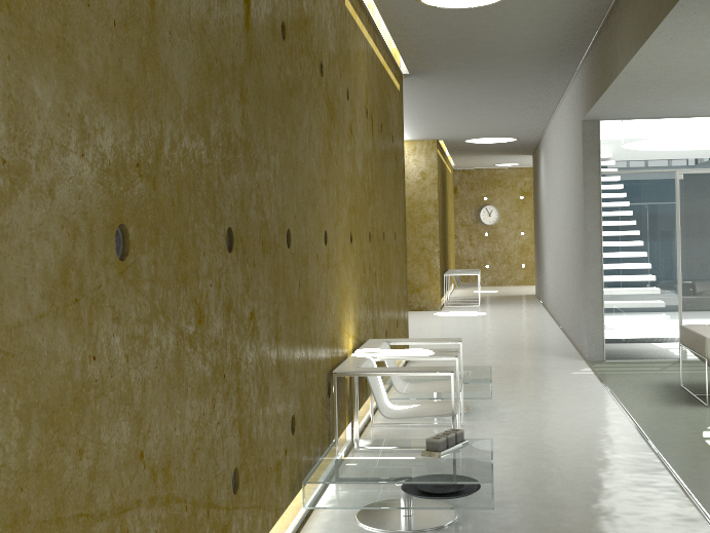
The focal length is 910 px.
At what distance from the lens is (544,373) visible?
30.7ft

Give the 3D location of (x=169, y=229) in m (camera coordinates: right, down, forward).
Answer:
(-0.56, -0.11, 2.79)

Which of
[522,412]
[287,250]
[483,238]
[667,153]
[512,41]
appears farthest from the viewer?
[483,238]

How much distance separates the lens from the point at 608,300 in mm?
10062

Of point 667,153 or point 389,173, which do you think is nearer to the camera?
point 389,173

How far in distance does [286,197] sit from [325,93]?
51.9 inches

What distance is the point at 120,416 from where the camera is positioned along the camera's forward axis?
7.92 ft

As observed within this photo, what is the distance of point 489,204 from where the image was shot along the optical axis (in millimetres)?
25118

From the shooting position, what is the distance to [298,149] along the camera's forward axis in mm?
4676

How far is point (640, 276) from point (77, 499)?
28.6 feet

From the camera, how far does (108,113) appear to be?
236cm

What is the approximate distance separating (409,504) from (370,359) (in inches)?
65.0

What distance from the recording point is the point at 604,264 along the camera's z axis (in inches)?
396

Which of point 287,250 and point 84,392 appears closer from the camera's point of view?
point 84,392

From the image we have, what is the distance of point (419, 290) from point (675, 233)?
7.98 meters

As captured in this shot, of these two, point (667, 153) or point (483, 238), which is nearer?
point (667, 153)

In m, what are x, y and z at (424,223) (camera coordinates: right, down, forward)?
(1.35, -0.83, 17.46)

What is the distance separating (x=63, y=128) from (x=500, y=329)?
1212 cm

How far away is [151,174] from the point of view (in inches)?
104

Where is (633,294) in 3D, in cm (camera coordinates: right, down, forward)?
(310, 31, 1002)

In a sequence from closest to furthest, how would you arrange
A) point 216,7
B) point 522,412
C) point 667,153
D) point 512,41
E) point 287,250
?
point 216,7, point 287,250, point 522,412, point 512,41, point 667,153

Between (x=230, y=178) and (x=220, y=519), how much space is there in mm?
1234

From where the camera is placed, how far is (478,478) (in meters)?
4.30
